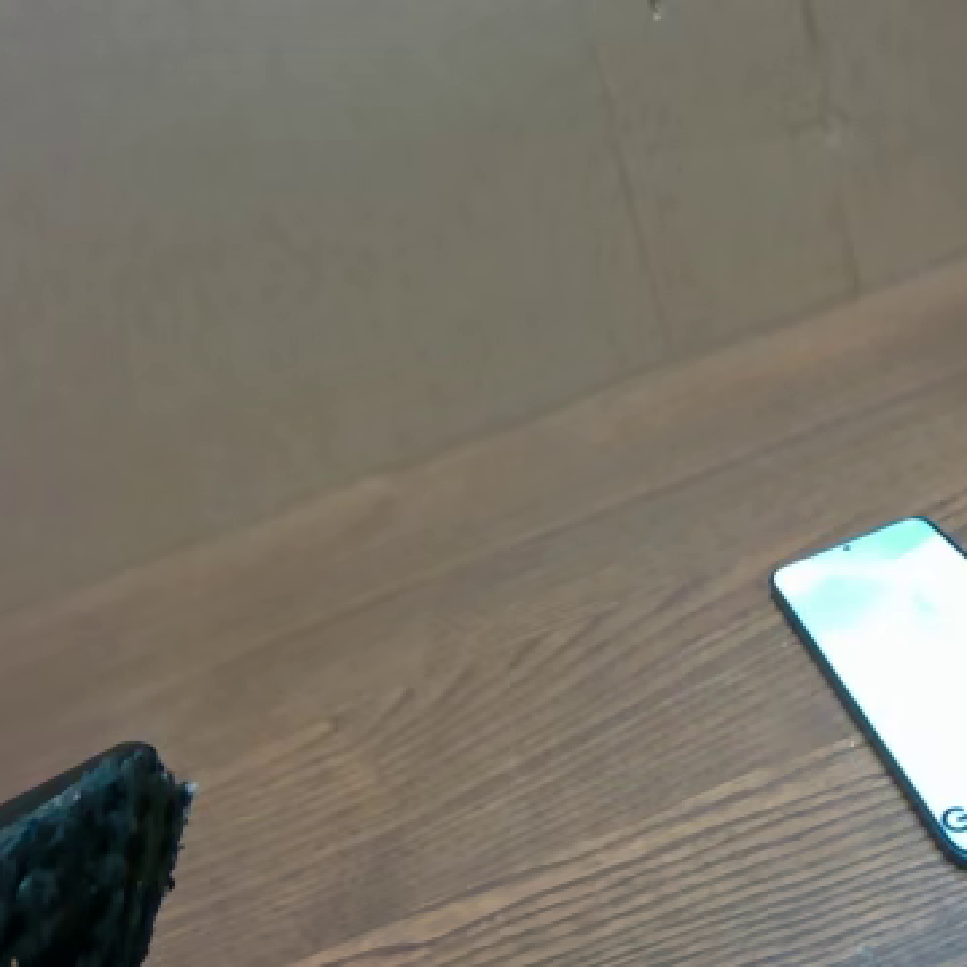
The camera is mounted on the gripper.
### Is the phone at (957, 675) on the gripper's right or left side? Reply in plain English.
With the gripper as reference, the phone at (957, 675) sits to the right.

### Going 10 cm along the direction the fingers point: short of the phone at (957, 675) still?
Yep.

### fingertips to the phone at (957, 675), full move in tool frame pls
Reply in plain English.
In the gripper's own frame, the offset from the fingertips to the phone at (957, 675) is 12.7 cm to the right, 12.3 cm down and 17.6 cm forward.

